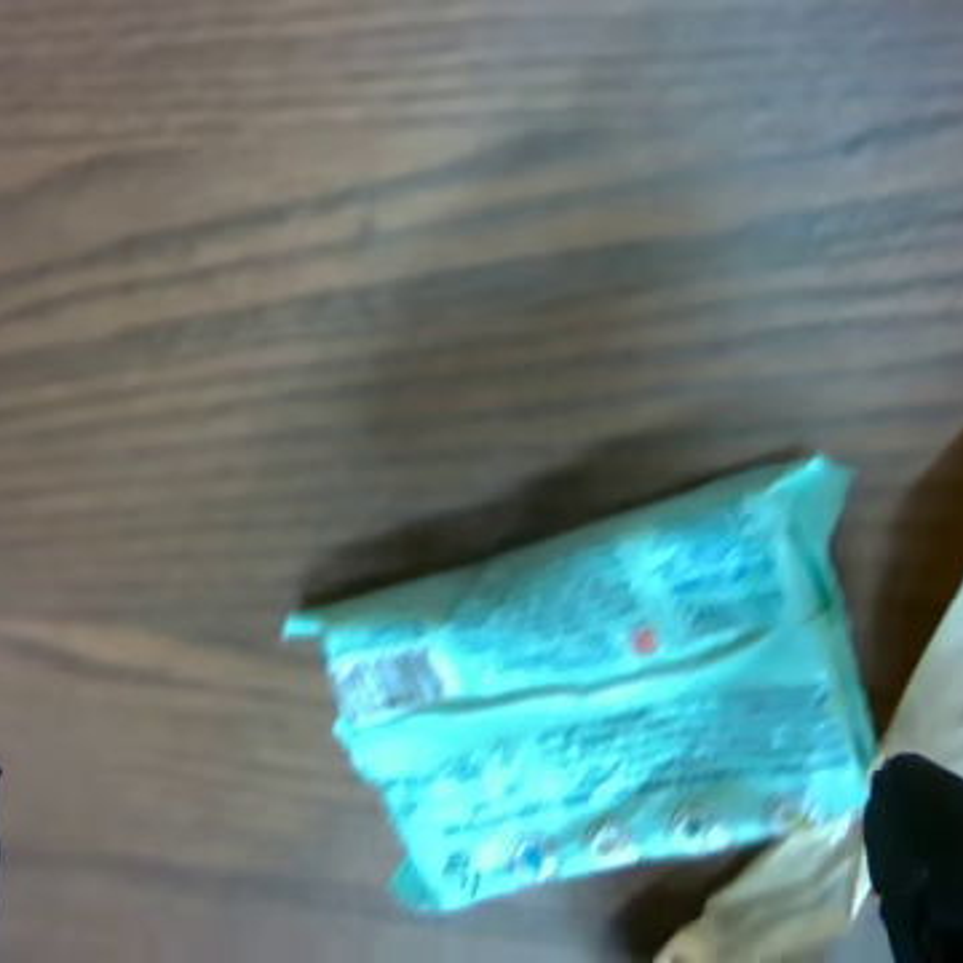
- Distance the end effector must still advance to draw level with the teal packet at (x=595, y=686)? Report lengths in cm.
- about 7.6 cm
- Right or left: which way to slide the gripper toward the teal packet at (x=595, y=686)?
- right
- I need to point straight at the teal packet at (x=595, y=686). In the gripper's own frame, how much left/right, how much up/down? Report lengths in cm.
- right by 3.0 cm / down by 4.4 cm
